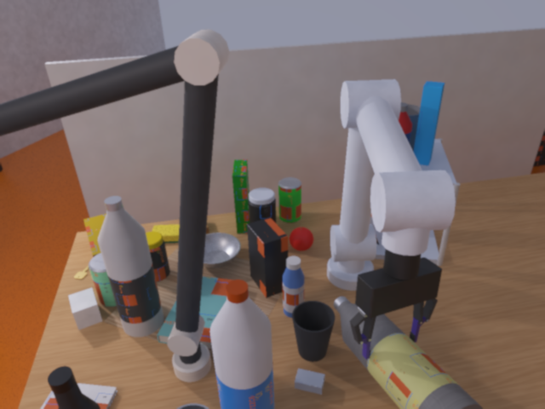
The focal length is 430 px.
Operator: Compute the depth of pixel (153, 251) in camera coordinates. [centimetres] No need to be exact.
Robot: 101 centimetres.
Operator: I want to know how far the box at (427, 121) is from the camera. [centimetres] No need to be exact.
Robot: 100 centimetres.
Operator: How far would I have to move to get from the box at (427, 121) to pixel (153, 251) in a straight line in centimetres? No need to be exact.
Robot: 71 centimetres.
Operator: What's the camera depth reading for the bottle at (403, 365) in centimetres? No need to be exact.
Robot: 65 centimetres.
